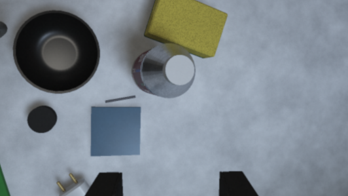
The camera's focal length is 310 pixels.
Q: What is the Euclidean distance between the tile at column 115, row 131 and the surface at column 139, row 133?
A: They're about 1.4 inches apart.
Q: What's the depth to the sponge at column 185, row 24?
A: That's 16.5 inches.
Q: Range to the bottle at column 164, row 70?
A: I'd estimate 12.3 inches.
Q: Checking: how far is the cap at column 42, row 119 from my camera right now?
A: It's about 15.8 inches away.
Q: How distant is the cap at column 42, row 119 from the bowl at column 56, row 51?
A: 3.6 inches
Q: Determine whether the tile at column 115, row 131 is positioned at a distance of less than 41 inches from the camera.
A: Yes
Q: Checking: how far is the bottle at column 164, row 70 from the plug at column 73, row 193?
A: It's about 8.7 inches.
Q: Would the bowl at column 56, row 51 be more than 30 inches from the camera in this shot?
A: No
